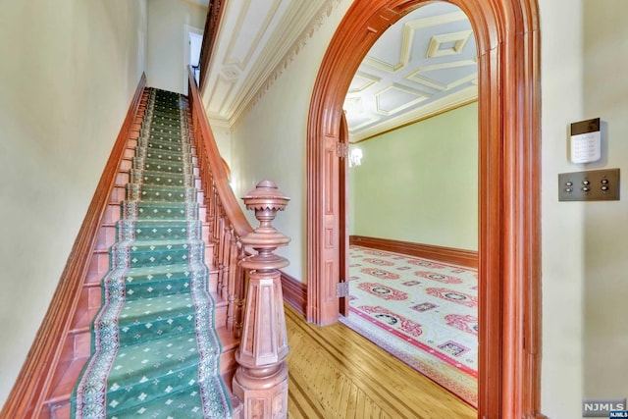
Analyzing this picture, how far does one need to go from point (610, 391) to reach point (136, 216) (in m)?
3.07

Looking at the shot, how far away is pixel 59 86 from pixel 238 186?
419 cm

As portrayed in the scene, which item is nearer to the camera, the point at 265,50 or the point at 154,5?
the point at 265,50

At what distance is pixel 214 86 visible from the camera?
4.66 m

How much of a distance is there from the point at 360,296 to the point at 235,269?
1.99 m

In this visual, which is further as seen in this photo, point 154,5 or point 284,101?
point 154,5

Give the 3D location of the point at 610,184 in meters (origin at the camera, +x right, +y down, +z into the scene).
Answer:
(0.99, -0.08, 0.84)

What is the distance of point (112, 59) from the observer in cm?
250

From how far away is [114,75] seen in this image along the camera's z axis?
2.59m

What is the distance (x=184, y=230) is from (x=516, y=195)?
7.74 ft

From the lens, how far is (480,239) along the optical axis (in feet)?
3.98

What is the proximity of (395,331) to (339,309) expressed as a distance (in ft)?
1.88

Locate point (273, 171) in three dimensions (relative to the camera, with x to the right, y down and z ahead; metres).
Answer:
(-0.57, -0.54, 3.54)

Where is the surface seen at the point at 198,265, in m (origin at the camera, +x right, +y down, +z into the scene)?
(-0.92, 0.45, 2.03)

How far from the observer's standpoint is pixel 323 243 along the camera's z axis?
7.91 ft

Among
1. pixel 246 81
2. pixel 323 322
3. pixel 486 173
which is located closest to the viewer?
pixel 486 173

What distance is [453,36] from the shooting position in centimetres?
269

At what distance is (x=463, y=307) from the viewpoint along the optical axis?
276cm

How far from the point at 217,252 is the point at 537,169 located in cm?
205

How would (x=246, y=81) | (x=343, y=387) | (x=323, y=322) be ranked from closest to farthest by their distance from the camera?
(x=343, y=387) < (x=323, y=322) < (x=246, y=81)

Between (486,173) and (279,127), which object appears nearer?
(486,173)

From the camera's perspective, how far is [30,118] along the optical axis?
1.07 metres

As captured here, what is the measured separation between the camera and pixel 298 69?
292 centimetres
